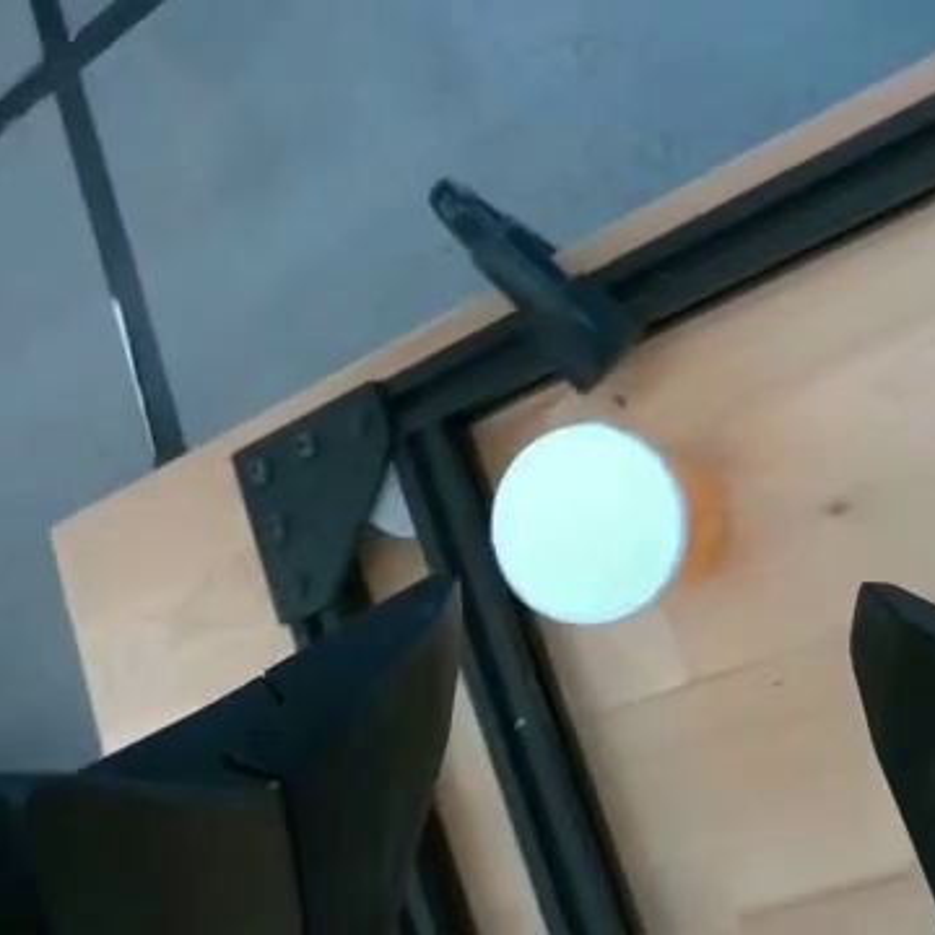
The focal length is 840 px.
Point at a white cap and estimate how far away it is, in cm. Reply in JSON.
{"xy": [590, 502], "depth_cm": 19.1}
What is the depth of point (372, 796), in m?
0.070
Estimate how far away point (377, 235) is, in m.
1.292
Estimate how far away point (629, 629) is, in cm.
25.6
